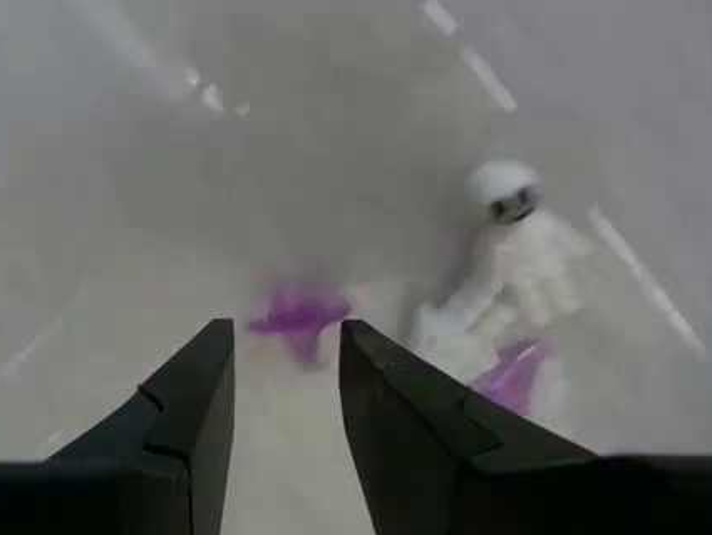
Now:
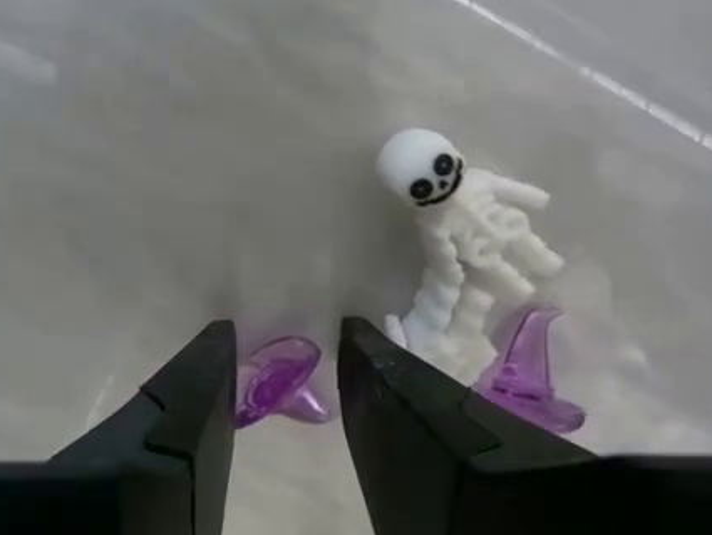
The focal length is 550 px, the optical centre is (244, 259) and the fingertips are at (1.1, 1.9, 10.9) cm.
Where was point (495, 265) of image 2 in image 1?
[527, 291]
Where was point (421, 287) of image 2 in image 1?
[458, 290]
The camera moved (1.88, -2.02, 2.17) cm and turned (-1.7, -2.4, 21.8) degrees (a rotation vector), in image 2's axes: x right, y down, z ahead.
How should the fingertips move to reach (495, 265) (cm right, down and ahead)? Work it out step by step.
Match in image 1: (527, 291)
Lens distortion: small
With the camera's turn undone = (527, 291) rotated by (1.7, 2.4, -21.8) degrees = (545, 161)
Shift in y = 161 - 265 = -104 px
Pixels from centre = 161 - 259 = -98 px
Depth = (focal length × move down - pixels from centre × move ahead) / shift = (550 × (-2.02) - (-98) × 2.17) / (-104) = (-1111 - (-212.66)) / (-104) = -898.34 / (-104) = 8.6 cm
Right of the camera = (x - centre x) × depth / focal length = (495 - 244) × 8.6 / 550 = 3.9 cm
Down from the camera = (y - centre y) × depth / focal length = (265 - 259) × 8.6 / 550 = 0.1 cm
Offset = (right, down, depth) - fingertips = (3.9, 0.1, 8.6) - (1.1, 1.9, 10.9) = (2.8, -1.8, -2.3) cm
Between the fingers? no
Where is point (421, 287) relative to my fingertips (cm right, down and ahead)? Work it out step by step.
Match in image 1: (458, 290)
Lens distortion: small
With the camera's turn undone = (458, 290) rotated by (1.7, 2.4, -21.8) degrees = (478, 187)
Shift in y = 187 - 287 = -100 px
Pixels from centre = 187 - 259 = -72 px
Depth = (focal length × move down - pixels from centre × move ahead) / shift = (550 × (-2.02) - (-72) × 2.17) / (-100) = (-1111 - (-156.24)) / (-100) = -954.76 / (-100) = 9.5 cm
Right of the camera = (x - centre x) × depth / focal length = (421 - 244) × 9.5 / 550 = 3.1 cm
Down from the camera = (y - centre y) × depth / focal length = (287 - 259) × 9.5 / 550 = 0.5 cm
Offset = (right, down, depth) - fingertips = (3.1, 0.5, 9.5) - (1.1, 1.9, 10.9) = (2.0, -1.4, -1.4) cm
Between the fingers? maybe
